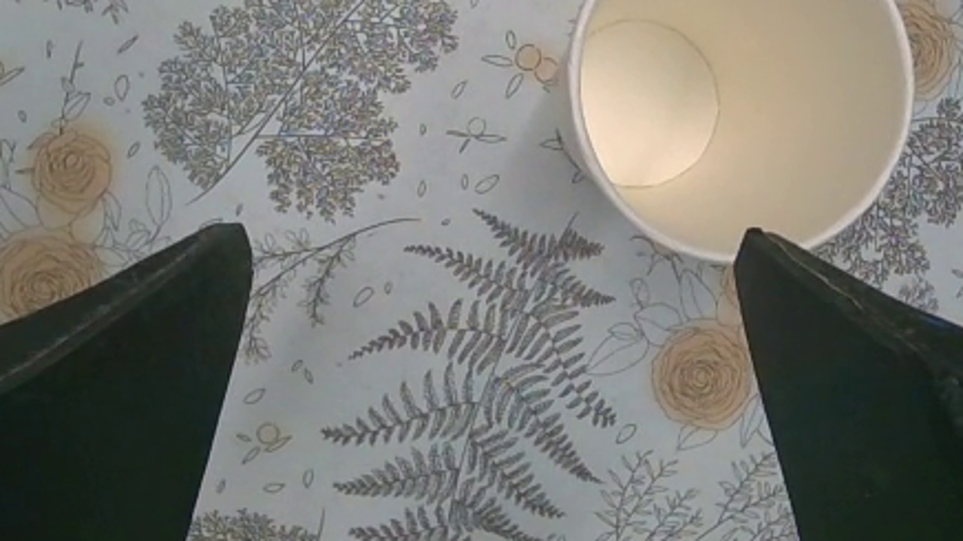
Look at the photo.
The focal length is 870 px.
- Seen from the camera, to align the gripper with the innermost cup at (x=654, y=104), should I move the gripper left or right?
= right
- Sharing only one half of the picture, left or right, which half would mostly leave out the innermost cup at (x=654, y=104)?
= left
